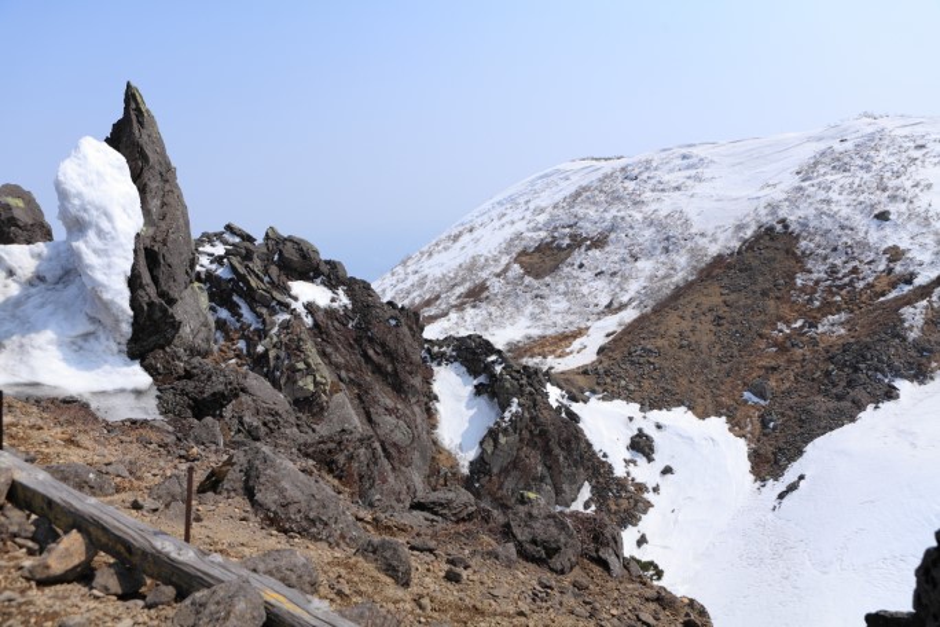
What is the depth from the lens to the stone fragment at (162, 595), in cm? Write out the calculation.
Edge pixels: (144, 598), (175, 598)
Actual span across the view: about 31.2 cm
Apparent span = 175 - 144 = 31 px
Focal length: about 660 px
Depth = focal length * actual span / apparent span = 660 * 31.2 / 31 = 664.3 cm
